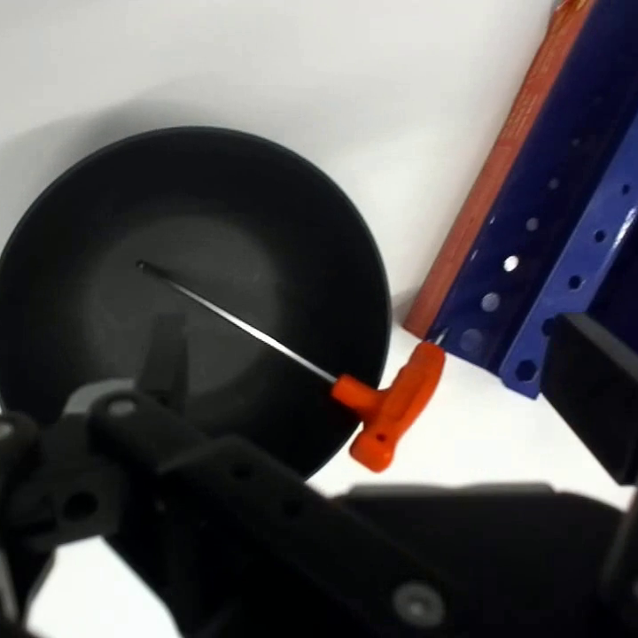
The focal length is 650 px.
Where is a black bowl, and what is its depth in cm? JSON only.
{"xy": [186, 182], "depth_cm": 33.7}
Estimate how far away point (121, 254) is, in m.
0.347
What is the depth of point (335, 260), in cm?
33.0
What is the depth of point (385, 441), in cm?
29.5
